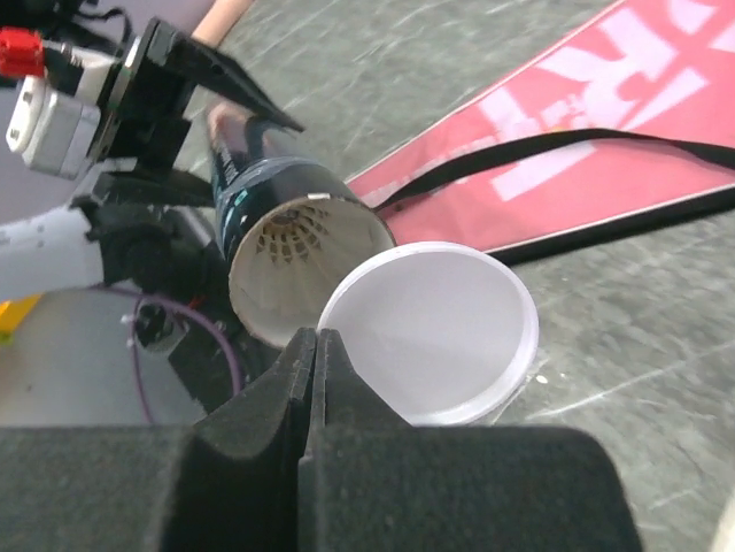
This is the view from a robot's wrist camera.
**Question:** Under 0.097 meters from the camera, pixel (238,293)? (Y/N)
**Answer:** N.

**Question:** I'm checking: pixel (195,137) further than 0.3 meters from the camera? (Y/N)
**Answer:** Y.

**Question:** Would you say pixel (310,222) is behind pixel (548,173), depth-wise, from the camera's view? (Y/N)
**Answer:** N.

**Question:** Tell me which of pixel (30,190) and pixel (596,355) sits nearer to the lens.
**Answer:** Pixel (596,355).

